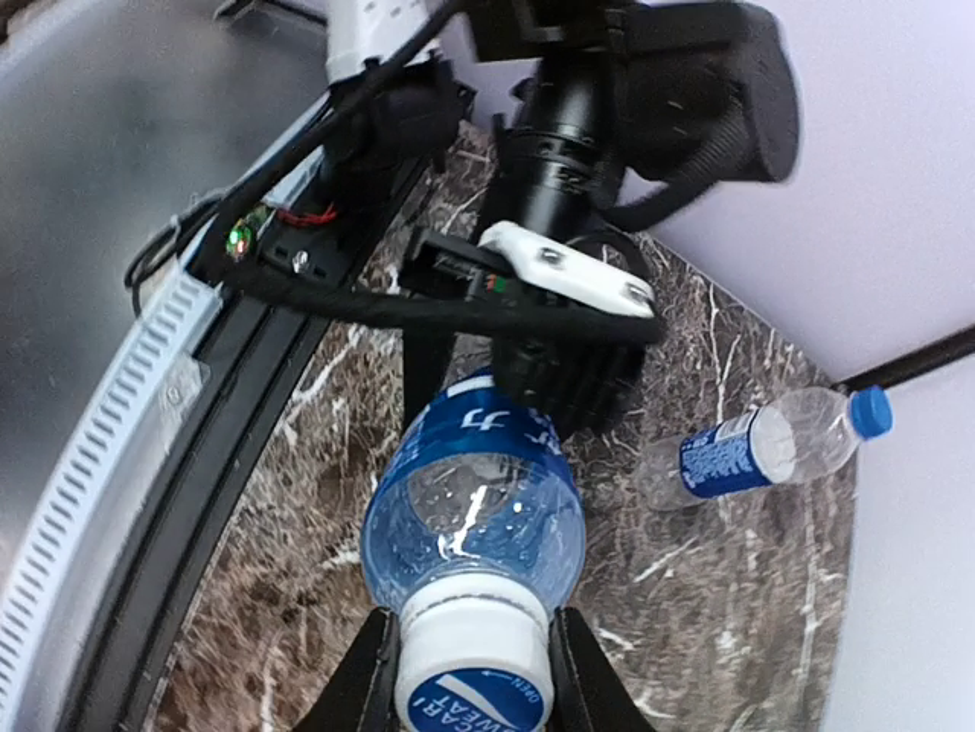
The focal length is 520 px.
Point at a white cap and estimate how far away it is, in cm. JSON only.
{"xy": [476, 671], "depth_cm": 7.0}
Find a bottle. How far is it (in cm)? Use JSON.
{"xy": [476, 526], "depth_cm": 10.1}
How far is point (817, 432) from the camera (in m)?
0.281
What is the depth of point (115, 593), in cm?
26.2
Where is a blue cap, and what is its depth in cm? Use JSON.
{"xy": [872, 415], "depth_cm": 24.7}
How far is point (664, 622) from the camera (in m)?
0.408
